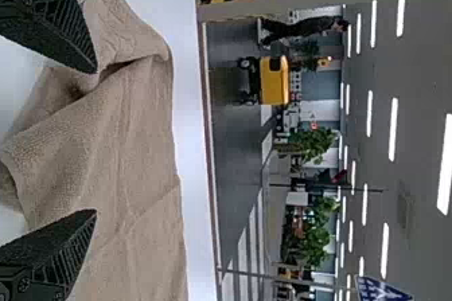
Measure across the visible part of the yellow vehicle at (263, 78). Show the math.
Physical size ≈ 72.4 cm
Edge pixels: (263, 57), (263, 104)
Apparent size = 104 − 57 = 47 px
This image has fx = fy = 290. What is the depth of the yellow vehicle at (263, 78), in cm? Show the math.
Depth = focal length × physical size ÷ apparent size = 290 × 72.4 ÷ 47 = 446.7 cm
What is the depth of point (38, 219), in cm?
26.0
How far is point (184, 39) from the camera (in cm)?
57.6
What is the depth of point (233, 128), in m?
4.316
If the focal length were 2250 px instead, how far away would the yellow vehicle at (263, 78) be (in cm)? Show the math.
Depth = focal length × physical size ÷ apparent size = 2250 × 72.4 ÷ 47 = 3466.0 cm
